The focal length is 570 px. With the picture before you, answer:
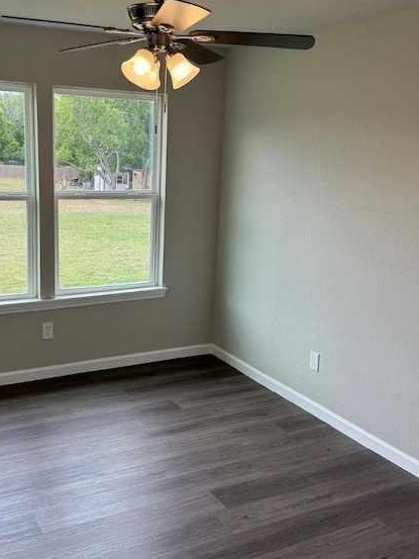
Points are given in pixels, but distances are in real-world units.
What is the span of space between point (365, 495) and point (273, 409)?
1.04m

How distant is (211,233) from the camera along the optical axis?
473 centimetres

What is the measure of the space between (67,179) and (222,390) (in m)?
1.91

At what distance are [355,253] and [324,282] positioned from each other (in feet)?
1.07

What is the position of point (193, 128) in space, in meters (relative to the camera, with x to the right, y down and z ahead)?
(-0.13, -1.17, 4.44)

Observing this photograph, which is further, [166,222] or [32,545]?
[166,222]

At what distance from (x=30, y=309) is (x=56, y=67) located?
66.9 inches

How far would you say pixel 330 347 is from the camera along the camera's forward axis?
3.71 m

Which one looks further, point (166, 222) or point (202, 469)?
point (166, 222)

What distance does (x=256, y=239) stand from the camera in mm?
4305

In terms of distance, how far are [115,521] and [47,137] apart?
101 inches

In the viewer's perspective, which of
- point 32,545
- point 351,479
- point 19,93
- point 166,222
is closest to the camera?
point 32,545

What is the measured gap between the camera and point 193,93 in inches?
172

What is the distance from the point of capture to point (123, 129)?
424cm

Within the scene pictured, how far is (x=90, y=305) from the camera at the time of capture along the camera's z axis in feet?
14.1

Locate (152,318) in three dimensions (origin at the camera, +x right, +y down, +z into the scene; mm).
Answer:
(-462, 319, 4615)

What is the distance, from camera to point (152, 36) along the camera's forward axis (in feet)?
7.40

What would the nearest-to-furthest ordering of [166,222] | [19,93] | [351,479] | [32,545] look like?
[32,545] → [351,479] → [19,93] → [166,222]

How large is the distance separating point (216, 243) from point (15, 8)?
234 cm

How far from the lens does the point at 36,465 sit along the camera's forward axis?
10.0ft

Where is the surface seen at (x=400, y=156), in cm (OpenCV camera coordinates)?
(102, -66, 317)

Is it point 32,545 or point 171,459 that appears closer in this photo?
point 32,545

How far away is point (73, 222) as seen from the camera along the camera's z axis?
13.6 feet
